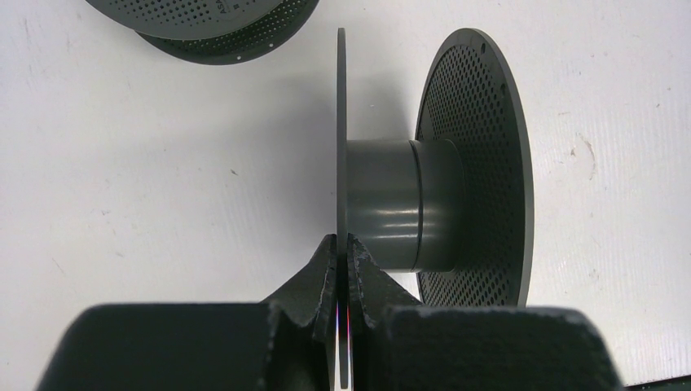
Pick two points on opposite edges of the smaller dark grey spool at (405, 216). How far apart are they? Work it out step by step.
True size ≈ 7.0 cm
Opposite edges: (405, 141), (405, 270)
Size in pixels = 270 - 141 = 129 px
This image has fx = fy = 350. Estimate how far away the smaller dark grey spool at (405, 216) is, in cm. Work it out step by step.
Distance = focal length · true size / size in pixels = 350 · 7.0 / 129 = 19.0 cm
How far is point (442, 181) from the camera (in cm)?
17.9
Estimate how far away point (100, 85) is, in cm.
30.5
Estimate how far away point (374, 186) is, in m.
0.177
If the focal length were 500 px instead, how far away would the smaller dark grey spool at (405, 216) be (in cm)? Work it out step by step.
Distance = focal length · true size / size in pixels = 500 · 7.0 / 129 = 27.1 cm
